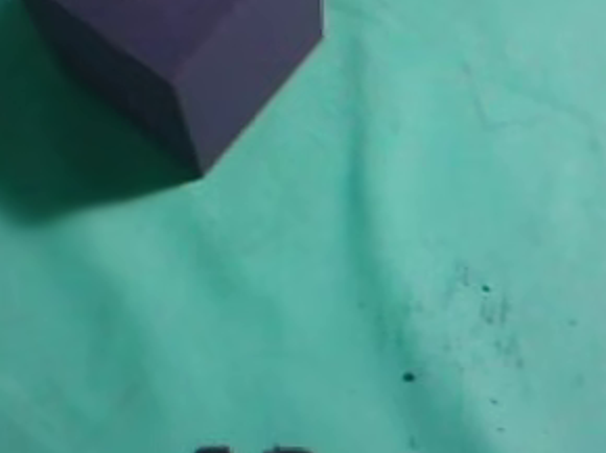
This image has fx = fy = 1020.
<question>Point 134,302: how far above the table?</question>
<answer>0 mm</answer>
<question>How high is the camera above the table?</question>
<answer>384 mm</answer>
